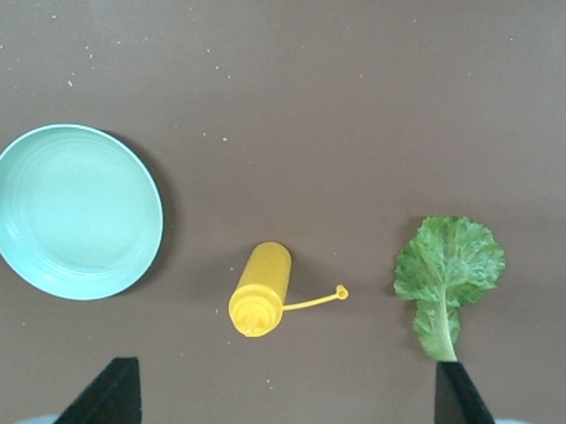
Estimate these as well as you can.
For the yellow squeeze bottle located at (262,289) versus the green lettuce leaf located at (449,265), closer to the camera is the yellow squeeze bottle.
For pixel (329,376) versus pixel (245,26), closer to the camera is pixel (245,26).
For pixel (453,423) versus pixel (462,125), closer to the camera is pixel (453,423).
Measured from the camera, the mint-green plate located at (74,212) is 59 centimetres away.
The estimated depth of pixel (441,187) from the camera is 54 centimetres.
